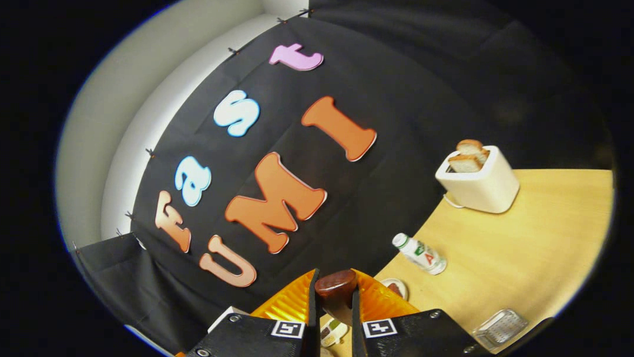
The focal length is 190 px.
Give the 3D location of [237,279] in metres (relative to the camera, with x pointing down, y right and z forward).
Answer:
(0.591, -0.431, 0.804)

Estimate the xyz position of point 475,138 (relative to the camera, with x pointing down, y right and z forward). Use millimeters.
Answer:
(-248, 806, 697)

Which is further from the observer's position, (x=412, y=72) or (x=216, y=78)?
(x=216, y=78)

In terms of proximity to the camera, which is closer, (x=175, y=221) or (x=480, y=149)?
(x=480, y=149)

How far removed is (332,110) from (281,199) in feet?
1.60

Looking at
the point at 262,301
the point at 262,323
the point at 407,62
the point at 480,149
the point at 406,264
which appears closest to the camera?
the point at 262,323

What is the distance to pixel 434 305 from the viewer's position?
0.920ft

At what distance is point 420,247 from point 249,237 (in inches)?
27.78

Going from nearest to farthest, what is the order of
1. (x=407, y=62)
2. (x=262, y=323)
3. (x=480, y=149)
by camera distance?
(x=262, y=323) < (x=480, y=149) < (x=407, y=62)

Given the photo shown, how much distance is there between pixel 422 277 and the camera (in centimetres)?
40.4

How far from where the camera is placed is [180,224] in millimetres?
819

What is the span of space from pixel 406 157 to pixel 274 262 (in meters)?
0.80

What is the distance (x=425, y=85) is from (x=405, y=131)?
320 millimetres

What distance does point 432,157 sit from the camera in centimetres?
74.9

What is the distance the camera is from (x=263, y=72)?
0.81 metres

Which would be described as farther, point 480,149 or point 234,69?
point 234,69

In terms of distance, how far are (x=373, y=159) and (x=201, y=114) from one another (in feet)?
2.94

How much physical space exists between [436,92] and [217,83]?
114.5 cm

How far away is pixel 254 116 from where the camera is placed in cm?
78.5

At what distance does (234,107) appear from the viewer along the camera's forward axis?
0.79m

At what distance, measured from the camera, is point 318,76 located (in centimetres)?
79.2

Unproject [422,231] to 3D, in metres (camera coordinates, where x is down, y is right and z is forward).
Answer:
(0.217, 0.384, 0.588)

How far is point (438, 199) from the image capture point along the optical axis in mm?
752
